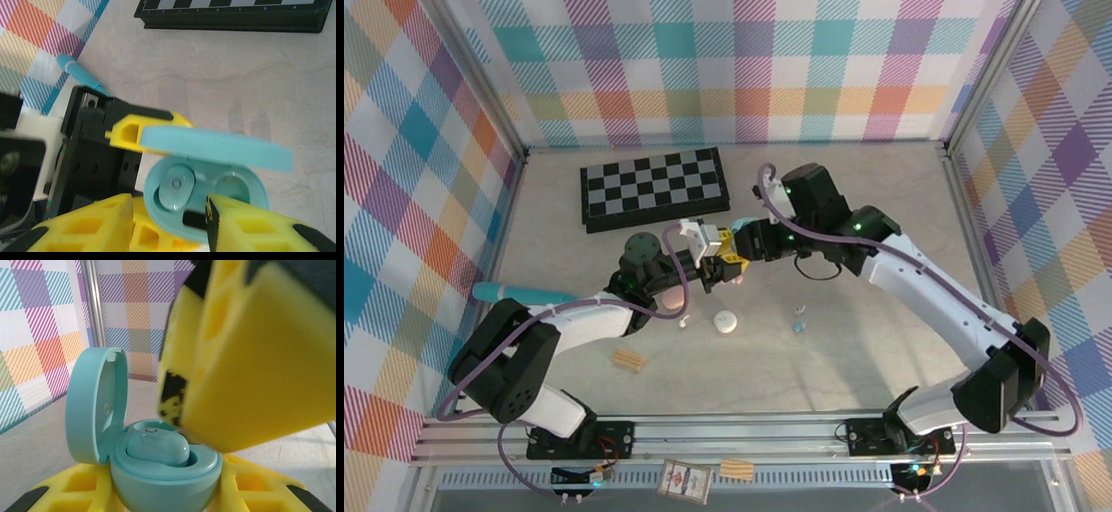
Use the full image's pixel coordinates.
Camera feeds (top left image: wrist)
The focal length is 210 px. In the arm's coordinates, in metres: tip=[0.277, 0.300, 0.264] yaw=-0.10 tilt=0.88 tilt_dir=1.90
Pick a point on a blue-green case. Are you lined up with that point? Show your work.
Blue-green case: at (210, 175)
Where the gripper would land if it went straight down: (172, 203)
Gap right in the image ≈ 0.018 m
Gap up in the image ≈ 0.013 m
Image right, in the arm's axes = (cos(yaw), sin(yaw)) = (cos(-0.10), sin(-0.10)) = (0.995, -0.100)
Image up, in the arm's axes = (-sin(yaw), cos(yaw)) = (0.100, 0.995)
Move = gap right * image right + gap up * image up = 0.018 * (0.995, -0.100) + 0.013 * (0.100, 0.995) = (0.019, 0.011) m
New position = tip + move = (0.277, 0.300) + (0.019, 0.011) = (0.296, 0.311) m
Length of the move = sqrt(0.019^2 + 0.011^2) = 0.022 m
Lined up (within 0.02 m)? 0.022 >= 0.02, so no
